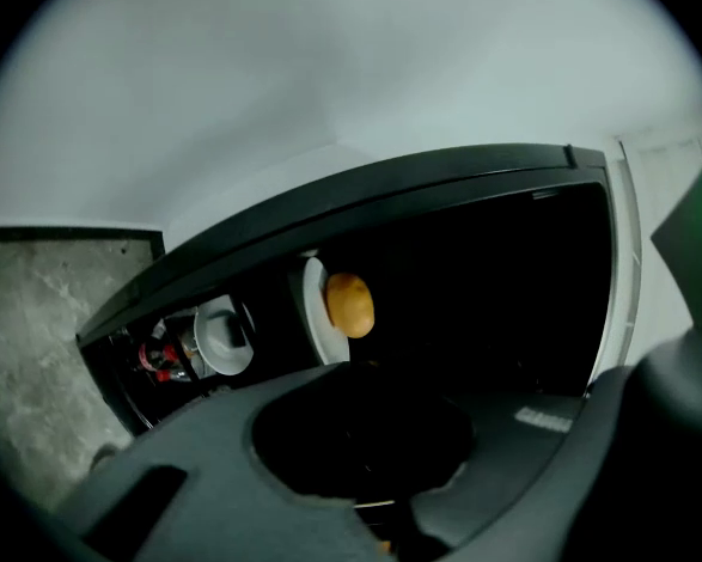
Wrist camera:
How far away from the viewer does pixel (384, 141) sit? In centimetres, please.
39.5

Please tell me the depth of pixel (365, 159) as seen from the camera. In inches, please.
16.2

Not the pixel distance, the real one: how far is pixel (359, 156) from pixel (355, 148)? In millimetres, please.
21

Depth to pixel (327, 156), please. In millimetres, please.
397

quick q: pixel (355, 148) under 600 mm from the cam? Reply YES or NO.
YES

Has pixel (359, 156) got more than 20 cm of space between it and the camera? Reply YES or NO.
YES

